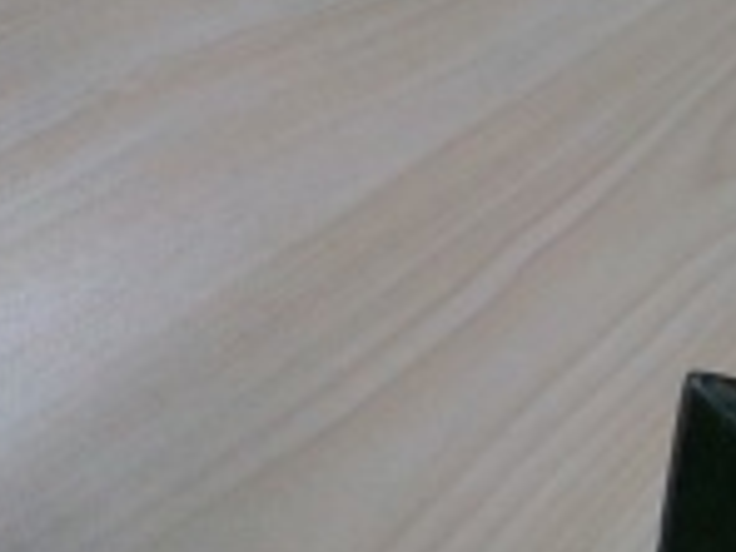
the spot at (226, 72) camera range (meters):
0.193
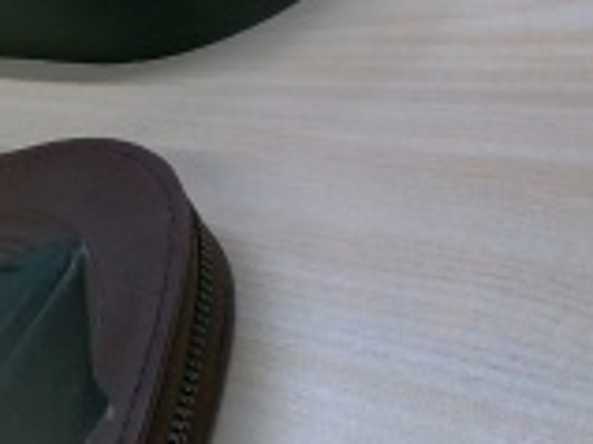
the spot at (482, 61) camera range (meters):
0.189
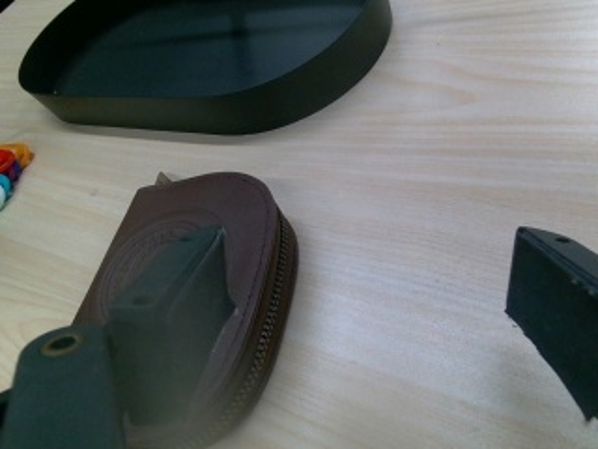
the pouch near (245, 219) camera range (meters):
0.161
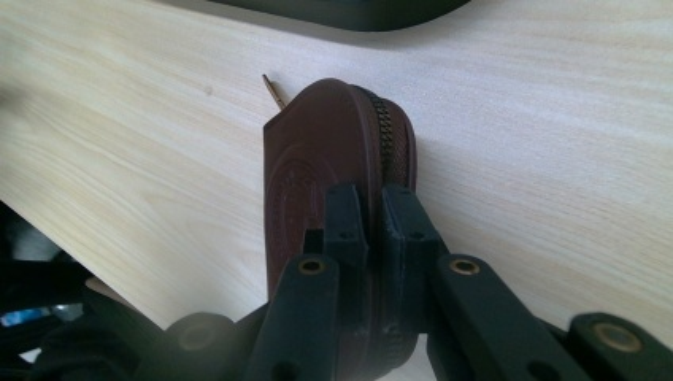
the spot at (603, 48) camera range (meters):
0.132
